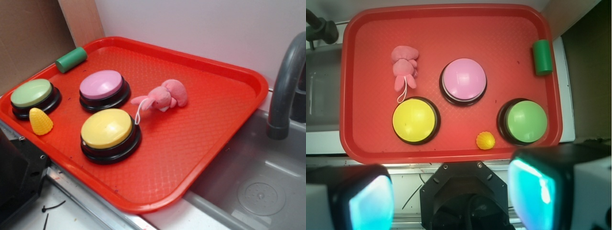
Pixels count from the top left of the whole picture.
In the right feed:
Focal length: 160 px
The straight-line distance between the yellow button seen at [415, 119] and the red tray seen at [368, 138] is 10.5 cm.
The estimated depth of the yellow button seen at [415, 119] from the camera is 25.3 cm.
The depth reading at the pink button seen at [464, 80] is 26.4 cm.
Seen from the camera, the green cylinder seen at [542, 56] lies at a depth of 27.7 cm.
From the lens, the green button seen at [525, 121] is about 25.7 cm away.
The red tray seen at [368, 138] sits 28.3 cm from the camera.
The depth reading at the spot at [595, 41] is 23.5 cm.
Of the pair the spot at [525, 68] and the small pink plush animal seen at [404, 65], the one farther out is the spot at [525, 68].
